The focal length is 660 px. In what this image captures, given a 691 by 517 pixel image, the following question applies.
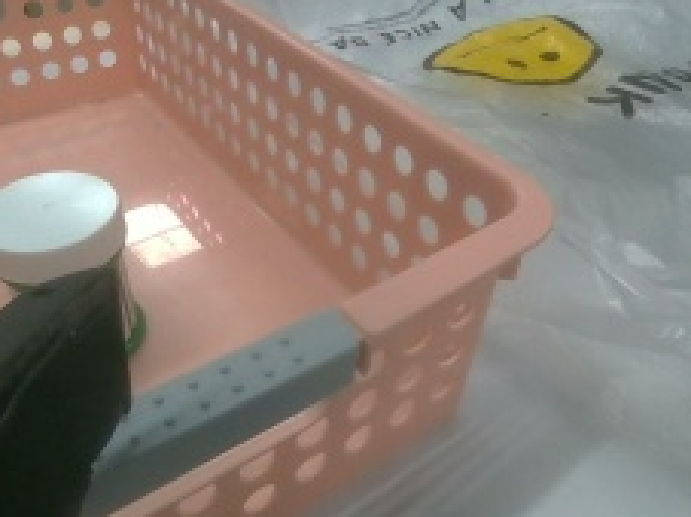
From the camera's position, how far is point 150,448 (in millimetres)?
91

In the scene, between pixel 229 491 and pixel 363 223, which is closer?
pixel 229 491

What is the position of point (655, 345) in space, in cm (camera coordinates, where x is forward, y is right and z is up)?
(24.0, 11.3, -3.2)

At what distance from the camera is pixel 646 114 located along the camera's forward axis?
0.354 m

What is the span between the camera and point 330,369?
120 mm

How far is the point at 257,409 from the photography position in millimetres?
113

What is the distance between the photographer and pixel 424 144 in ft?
0.607

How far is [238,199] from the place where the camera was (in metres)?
0.293

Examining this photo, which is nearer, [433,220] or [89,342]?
[89,342]

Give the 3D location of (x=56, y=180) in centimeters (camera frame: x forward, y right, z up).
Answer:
(20.5, -9.0, 2.4)

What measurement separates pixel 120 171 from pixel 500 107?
0.199m

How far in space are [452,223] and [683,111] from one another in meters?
0.241

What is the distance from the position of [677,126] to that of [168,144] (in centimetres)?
26.5

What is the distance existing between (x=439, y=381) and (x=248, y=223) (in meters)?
0.125

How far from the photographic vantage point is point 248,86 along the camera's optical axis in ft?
0.858

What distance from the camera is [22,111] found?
1.116 feet

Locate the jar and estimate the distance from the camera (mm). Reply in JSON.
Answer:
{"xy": [50, 229], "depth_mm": 187}

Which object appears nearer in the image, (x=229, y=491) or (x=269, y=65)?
(x=229, y=491)
